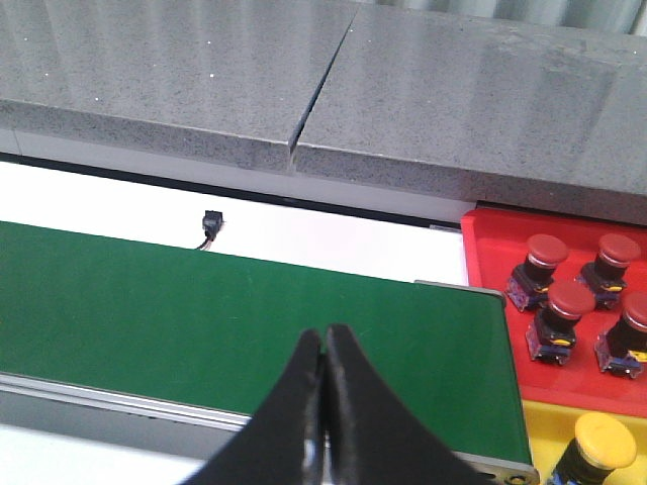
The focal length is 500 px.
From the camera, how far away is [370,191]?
595 mm

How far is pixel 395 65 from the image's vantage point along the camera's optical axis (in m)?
0.761

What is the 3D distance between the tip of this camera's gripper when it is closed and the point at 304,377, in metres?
0.028

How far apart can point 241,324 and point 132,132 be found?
1.035 feet

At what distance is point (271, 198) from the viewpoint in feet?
2.064

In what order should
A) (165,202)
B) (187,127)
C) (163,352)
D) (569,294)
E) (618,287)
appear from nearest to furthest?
(163,352)
(569,294)
(618,287)
(187,127)
(165,202)

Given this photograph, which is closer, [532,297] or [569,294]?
[569,294]

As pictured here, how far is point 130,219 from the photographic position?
23.03 inches

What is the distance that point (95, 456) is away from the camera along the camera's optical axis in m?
0.373

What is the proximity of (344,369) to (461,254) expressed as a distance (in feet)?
1.663

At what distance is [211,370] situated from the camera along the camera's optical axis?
35.4 centimetres

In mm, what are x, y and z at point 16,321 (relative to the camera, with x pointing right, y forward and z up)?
(-227, 376, -68)

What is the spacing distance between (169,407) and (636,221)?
1.660 ft

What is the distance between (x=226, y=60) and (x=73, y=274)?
42.9cm

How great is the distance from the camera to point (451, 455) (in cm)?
6.7

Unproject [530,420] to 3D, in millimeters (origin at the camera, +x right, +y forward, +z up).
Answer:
(165, 396, -150)

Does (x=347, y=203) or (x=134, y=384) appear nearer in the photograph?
(x=134, y=384)

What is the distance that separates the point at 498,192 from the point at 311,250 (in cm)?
21.6

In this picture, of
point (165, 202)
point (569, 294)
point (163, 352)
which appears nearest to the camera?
point (163, 352)

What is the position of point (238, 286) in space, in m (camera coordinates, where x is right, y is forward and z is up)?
(-0.069, 0.417, -0.047)

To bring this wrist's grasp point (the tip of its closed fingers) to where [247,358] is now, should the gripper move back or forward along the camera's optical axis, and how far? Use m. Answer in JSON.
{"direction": "forward", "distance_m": 0.247}

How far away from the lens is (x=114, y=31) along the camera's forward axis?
30.86 inches

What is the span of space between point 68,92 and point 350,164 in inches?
14.12

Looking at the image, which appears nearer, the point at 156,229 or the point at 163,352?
the point at 163,352

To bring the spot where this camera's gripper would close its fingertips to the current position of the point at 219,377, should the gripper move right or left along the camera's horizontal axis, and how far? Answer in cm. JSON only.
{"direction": "left", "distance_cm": 7.4}

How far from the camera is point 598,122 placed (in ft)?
2.136

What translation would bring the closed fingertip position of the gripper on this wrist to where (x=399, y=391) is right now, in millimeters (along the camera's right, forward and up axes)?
(53, 235, -81)
